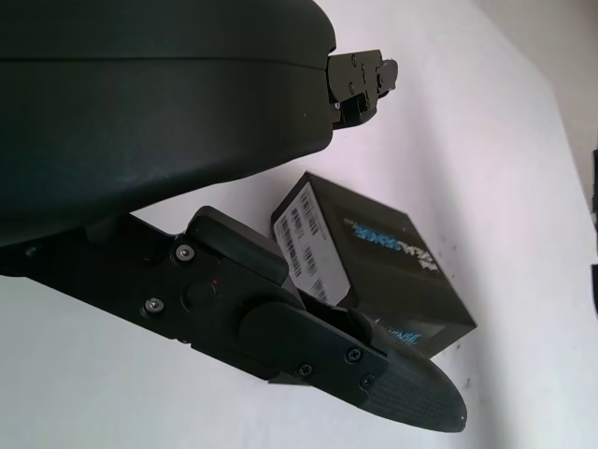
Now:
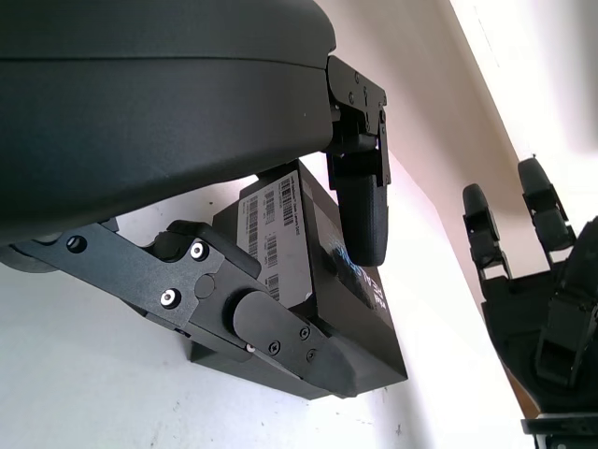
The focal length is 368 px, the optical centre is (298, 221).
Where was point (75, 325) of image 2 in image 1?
[172, 374]
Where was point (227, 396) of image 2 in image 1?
[296, 400]
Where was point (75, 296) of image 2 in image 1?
[169, 351]
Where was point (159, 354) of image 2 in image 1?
[238, 380]
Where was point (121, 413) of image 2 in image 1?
[212, 433]
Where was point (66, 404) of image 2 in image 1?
[175, 435]
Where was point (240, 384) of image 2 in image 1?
[308, 388]
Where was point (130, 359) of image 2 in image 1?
[216, 390]
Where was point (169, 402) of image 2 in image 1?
[248, 417]
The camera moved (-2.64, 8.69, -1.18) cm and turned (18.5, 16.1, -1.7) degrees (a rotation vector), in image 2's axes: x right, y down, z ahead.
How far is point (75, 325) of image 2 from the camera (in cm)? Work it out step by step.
Same point in image 1: (172, 374)
Lens distortion: small
Without the rotation = (172, 374) rotated by (-18.5, -16.1, 1.7) degrees = (-23, 585)
Parallax in y = 585 - 325 = 260 px
Pixels from centre = 585 - 221 = 364 px
Depth = (focal length * move down - pixels from centre * move ahead) / parallax = (368 * 8.69 - 364 * (-1.18)) / 260 = (3197.92 - (-429.52)) / 260 = 3627.44 / 260 = 14.0 cm
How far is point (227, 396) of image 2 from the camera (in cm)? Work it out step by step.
Same point in image 1: (296, 400)
Lens distortion: small
Without the rotation = (296, 400) rotated by (-18.5, -16.1, 1.7) degrees = (164, 597)
Parallax in y = 597 - 396 = 201 px
Pixels from centre = 597 - 221 = 376 px
Depth = (focal length * move down - pixels from centre * move ahead) / parallax = (368 * 8.69 - 376 * (-1.18)) / 201 = (3197.92 - (-443.68)) / 201 = 3641.6 / 201 = 18.1 cm
